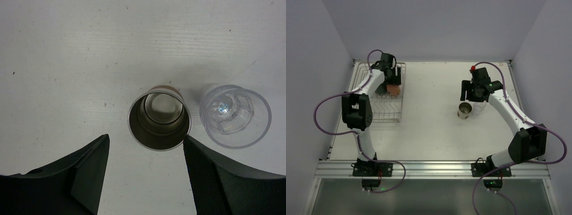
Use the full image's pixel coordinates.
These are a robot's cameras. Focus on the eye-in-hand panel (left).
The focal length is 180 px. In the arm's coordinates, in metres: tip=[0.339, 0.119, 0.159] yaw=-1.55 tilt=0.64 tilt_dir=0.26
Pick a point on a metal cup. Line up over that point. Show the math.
Metal cup: pixel (159, 119)
Where the gripper would land: (161, 98)
Gap right in the picture ≈ -0.003 m
Gap up in the picture ≈ -0.036 m
Picture right, in the arm's axes = (cos(yaw), sin(yaw)) = (cos(-1.55), sin(-1.55)) = (0.021, -1.000)
Picture up, in the arm's axes = (-sin(yaw), cos(yaw)) = (1.000, 0.021)
Move = gap right × picture right + gap up × picture up = -0.003 × (0.021, -1.000) + (-0.036) × (1.000, 0.021) = (-0.036, 0.002) m
Goal = tip + move = (0.339, 0.119) + (-0.036, 0.002) = (0.303, 0.121) m
Length of the move = √((-0.036)² + 0.002²) = 0.036 m
Lined up to begin with (within 0.02 m)? 0.036 ≥ 0.02, so no
